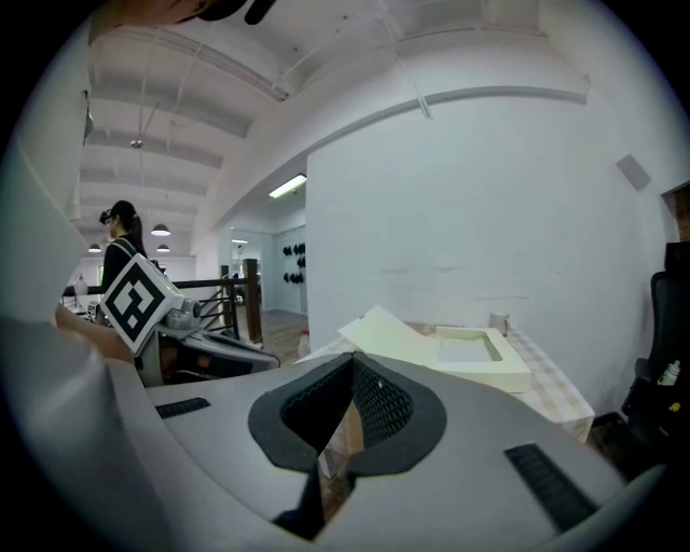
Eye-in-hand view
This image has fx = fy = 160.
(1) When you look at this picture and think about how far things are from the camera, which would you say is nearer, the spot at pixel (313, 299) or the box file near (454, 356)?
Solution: The box file near (454, 356) sits closer.
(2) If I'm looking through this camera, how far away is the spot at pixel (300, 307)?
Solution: 430.3 cm.
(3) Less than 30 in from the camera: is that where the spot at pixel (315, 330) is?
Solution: no
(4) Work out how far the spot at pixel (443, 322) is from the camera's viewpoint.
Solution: Roughly 74.6 cm.
